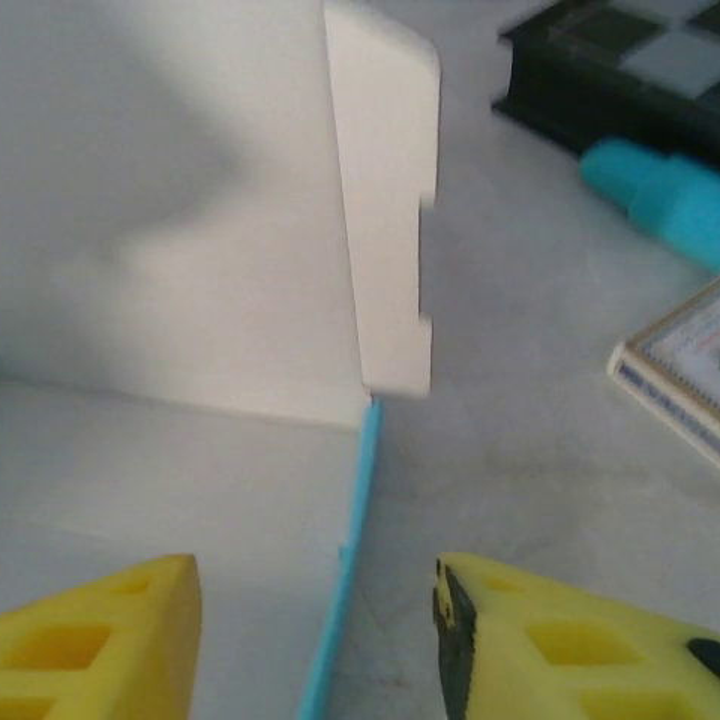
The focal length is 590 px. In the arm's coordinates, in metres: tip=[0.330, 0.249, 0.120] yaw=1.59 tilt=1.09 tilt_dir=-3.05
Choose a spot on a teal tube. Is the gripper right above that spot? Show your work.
Teal tube: at (704, 210)
Going straight down, the gripper lands at: (366, 683)
Gap right in the image ≈ 0.148 m
Gap up in the image ≈ 0.159 m
Image right, in the arm's axes = (cos(yaw), sin(yaw)) = (cos(1.59), sin(1.59)) = (-0.019, 1.000)
Image up, in the arm's axes = (-sin(yaw), cos(yaw)) = (-1.000, -0.019)
Move = gap right × image right + gap up × image up = 0.148 × (-0.019, 1.000) + 0.159 × (-1.000, -0.019) = (-0.162, 0.145) m
New position = tip + move = (0.330, 0.249) + (-0.162, 0.145) = (0.168, 0.394) m
Distance to move = √((-0.162)² + 0.145²) = 0.217 m
Lined up (within 0.02 m)? 0.217 ≥ 0.02, so no
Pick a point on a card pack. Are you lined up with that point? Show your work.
Card pack: at (719, 377)
Going straight down, the gripper lands at: (366, 683)
Gap right in the image ≈ 0.131 m
Gap up in the image ≈ 0.088 m
Image right, in the arm's axes = (cos(yaw), sin(yaw)) = (cos(1.59), sin(1.59)) = (-0.019, 1.000)
Image up, in the arm's axes = (-sin(yaw), cos(yaw)) = (-1.000, -0.019)
Move = gap right × image right + gap up × image up = 0.131 × (-0.019, 1.000) + 0.088 × (-1.000, -0.019) = (-0.090, 0.129) m
New position = tip + move = (0.330, 0.249) + (-0.090, 0.129) = (0.240, 0.378) m
Distance to move = √((-0.090)² + 0.129²) = 0.157 m
Lined up (within 0.02 m)? 0.157 ≥ 0.02, so no
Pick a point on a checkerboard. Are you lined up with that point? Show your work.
Checkerboard: at (644, 60)
Going straight down, the gripper lands at: (366, 683)
Gap right in the image ≈ 0.149 m
Gap up in the image ≈ 0.244 m
Image right, in the arm's axes = (cos(yaw), sin(yaw)) = (cos(1.59), sin(1.59)) = (-0.019, 1.000)
Image up, in the arm's axes = (-sin(yaw), cos(yaw)) = (-1.000, -0.019)
Move = gap right × image right + gap up × image up = 0.149 × (-0.019, 1.000) + 0.244 × (-1.000, -0.019) = (-0.247, 0.144) m
New position = tip + move = (0.330, 0.249) + (-0.247, 0.144) = (0.083, 0.393) m
Distance to move = √((-0.247)² + 0.144²) = 0.286 m
Lined up (within 0.02 m)? 0.286 ≥ 0.02, so no
